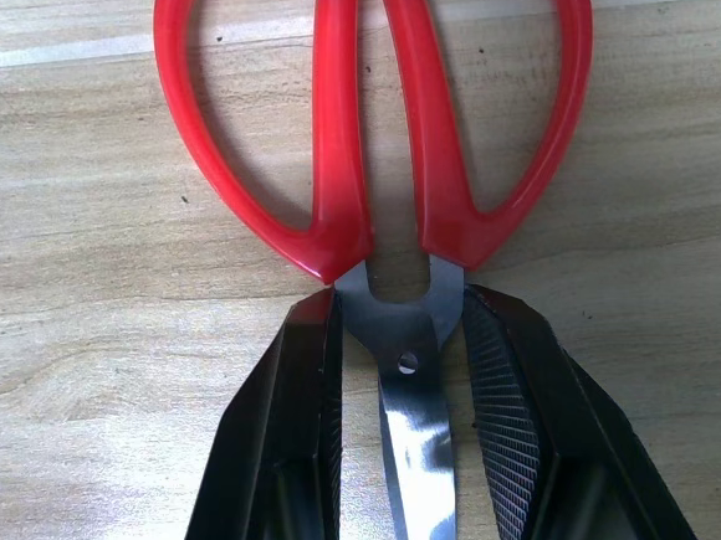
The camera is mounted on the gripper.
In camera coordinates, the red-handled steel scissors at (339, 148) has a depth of 103 mm.
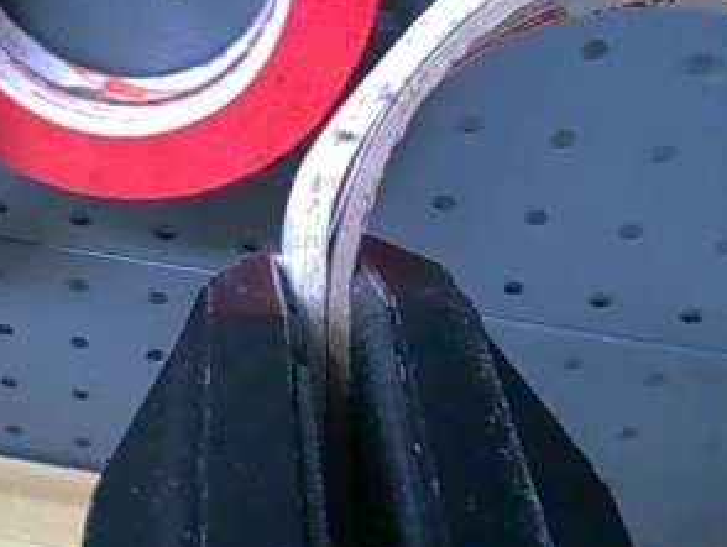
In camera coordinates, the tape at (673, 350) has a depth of 317 mm.
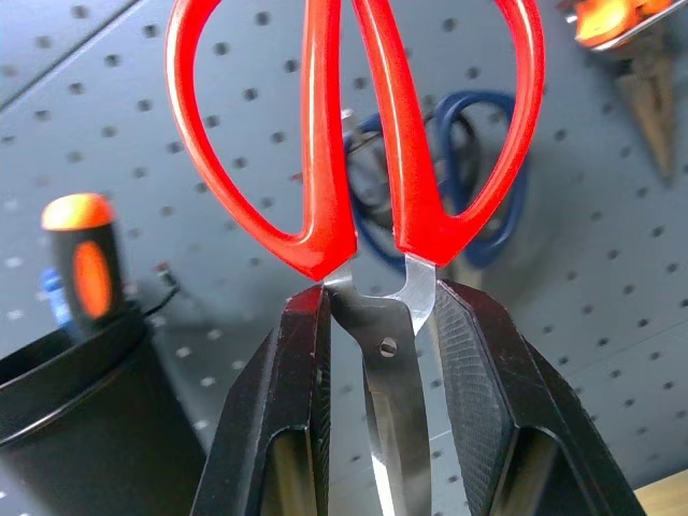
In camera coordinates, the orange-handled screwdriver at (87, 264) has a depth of 188 mm.
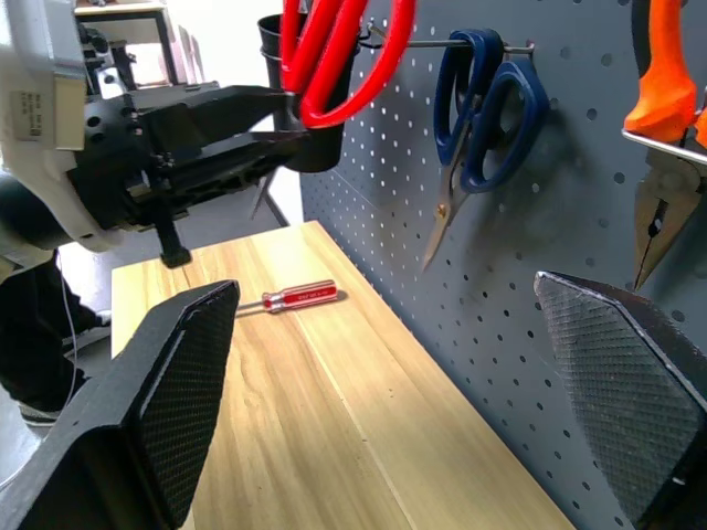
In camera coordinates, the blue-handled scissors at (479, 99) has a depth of 239 mm.
